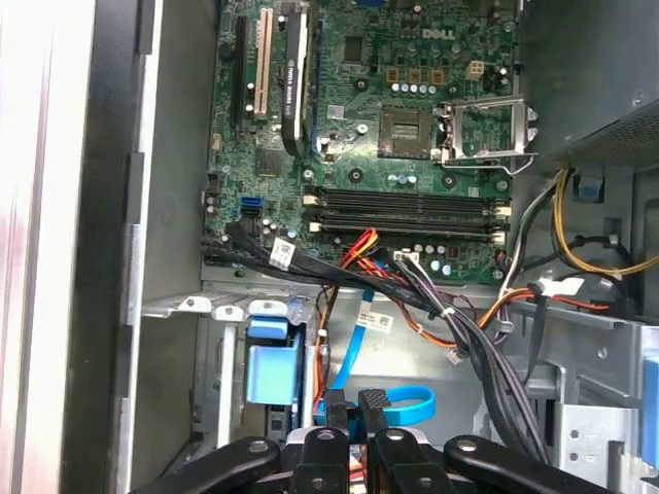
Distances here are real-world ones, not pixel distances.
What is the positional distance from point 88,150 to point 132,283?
6.0cm

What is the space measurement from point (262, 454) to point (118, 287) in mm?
110

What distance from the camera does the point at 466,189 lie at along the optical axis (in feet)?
1.08

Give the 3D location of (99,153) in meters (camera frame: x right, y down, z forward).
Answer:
(-0.098, -0.042, 0.174)

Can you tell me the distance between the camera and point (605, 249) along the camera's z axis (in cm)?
33.5

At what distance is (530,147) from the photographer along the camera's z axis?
31.0 centimetres

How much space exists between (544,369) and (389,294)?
119mm

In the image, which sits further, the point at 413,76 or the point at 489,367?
the point at 413,76

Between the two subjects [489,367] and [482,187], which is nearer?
[489,367]

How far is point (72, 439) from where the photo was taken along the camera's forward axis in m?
0.17

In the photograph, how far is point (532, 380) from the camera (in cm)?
27.6

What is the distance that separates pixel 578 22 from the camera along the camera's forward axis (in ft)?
0.85

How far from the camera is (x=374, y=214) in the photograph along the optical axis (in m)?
0.33

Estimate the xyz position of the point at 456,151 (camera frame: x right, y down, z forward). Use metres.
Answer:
(0.103, -0.079, 0.324)

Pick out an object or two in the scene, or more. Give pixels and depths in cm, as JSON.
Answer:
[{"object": "motherboard", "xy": [390, 135], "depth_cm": 33.0}]

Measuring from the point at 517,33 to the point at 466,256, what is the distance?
190mm

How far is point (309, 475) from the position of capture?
0.294 feet

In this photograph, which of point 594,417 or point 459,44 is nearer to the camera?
point 594,417
